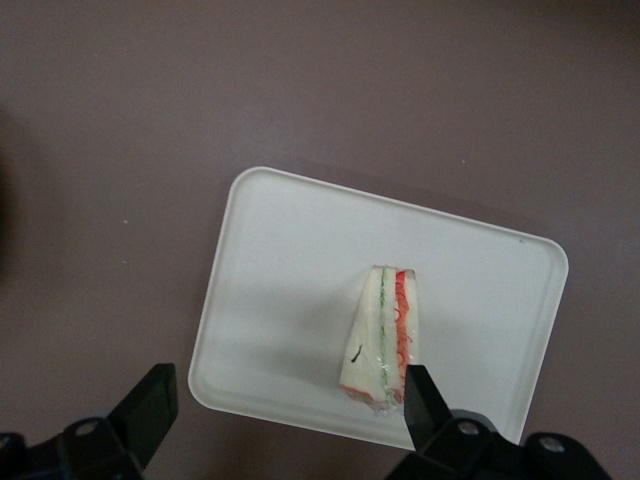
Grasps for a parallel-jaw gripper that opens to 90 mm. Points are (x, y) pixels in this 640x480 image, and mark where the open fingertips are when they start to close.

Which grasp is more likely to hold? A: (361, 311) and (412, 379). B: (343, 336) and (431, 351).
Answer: B

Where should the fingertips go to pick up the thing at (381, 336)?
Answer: [[345, 329], [425, 364]]

